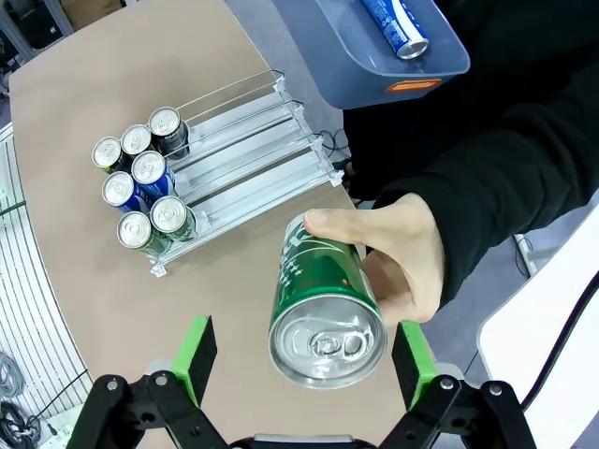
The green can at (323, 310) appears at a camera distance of 15 centimetres.
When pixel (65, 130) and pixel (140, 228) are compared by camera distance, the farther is pixel (65, 130).
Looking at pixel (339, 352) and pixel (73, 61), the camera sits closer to pixel (339, 352).
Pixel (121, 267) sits 55 centimetres from the camera.
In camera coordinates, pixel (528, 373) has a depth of 63 centimetres.
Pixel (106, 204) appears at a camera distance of 57 centimetres.
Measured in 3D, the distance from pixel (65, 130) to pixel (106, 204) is 21 centimetres.
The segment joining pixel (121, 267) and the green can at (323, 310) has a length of 52 centimetres.
